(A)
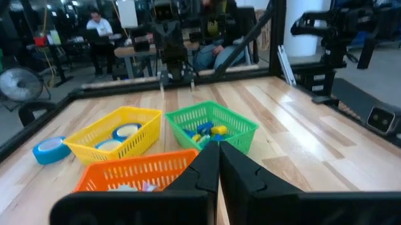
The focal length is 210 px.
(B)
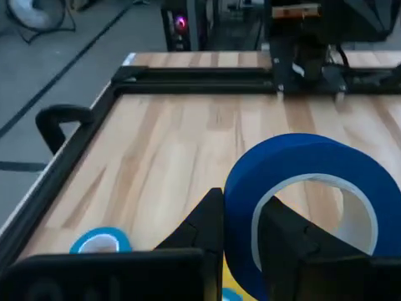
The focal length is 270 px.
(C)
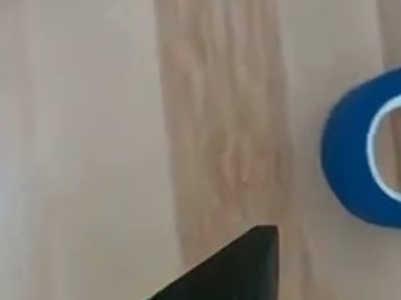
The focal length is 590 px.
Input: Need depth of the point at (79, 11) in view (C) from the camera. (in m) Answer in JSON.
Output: {"answer_m": 0.22}
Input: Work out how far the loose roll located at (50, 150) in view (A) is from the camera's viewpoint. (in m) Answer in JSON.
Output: {"answer_m": 0.39}
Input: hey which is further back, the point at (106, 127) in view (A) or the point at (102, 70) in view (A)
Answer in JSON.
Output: {"answer": "point at (102, 70) in view (A)"}
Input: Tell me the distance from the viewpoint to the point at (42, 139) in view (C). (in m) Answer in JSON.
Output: {"answer_m": 0.22}
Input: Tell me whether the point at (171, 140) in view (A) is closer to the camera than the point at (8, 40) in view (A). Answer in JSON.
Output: {"answer": true}
